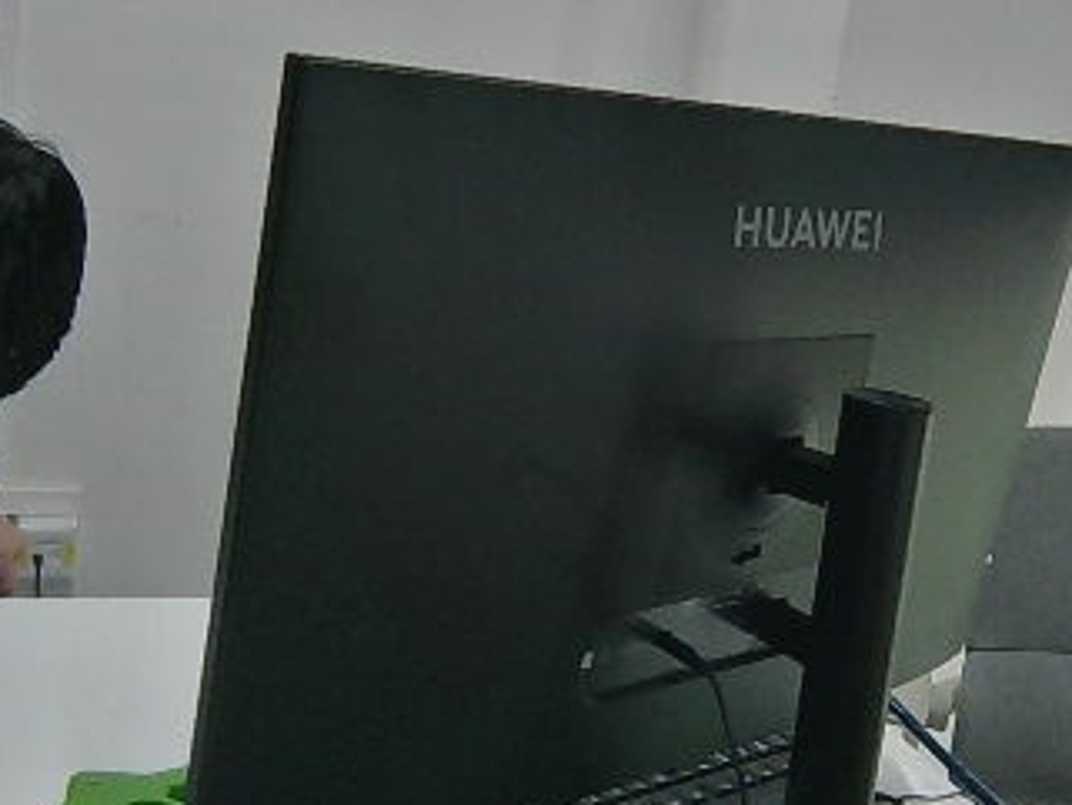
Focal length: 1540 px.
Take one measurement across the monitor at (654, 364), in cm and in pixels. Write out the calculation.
Physical span ≈ 31.3 cm
Edges: (597, 789), (691, 101)
Apparent span = √((691 - 597)² + (789 - 101)²) = 694 px
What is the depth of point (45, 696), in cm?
100.1
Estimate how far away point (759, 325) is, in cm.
68.0
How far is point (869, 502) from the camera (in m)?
0.655
